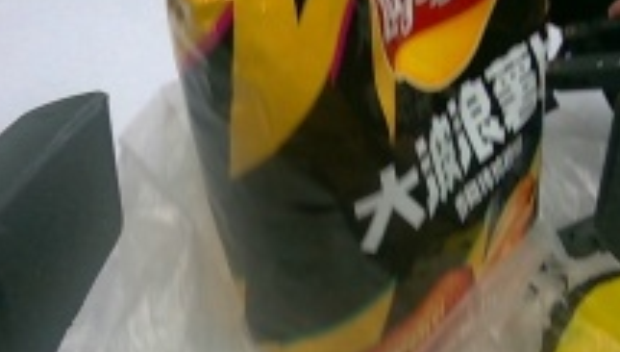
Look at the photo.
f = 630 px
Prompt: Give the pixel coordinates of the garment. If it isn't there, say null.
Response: null

Prompt: Distance from camera to the point at (529, 1) minus distance to the chip bag at (370, 73): what is it? Measure in cm. No need to be exact. Leave out the unit. If it isn't there, say null.
Response: 4

